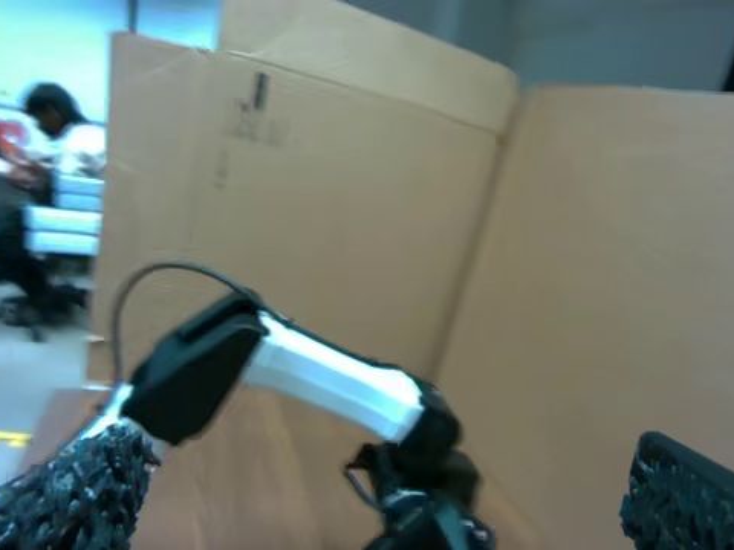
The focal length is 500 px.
* **the point at (x=68, y=431) z-depth:** 0.870 metres
* **distance from camera to the point at (x=721, y=242):** 0.623 metres
* **the point at (x=347, y=517) distance from the point at (x=369, y=217):** 0.621 metres
* **proximity winner the point at (x=624, y=38) vs the point at (x=369, y=217):** the point at (x=369, y=217)
* **farther item, the point at (x=328, y=284) vs the point at (x=347, y=517):** the point at (x=328, y=284)
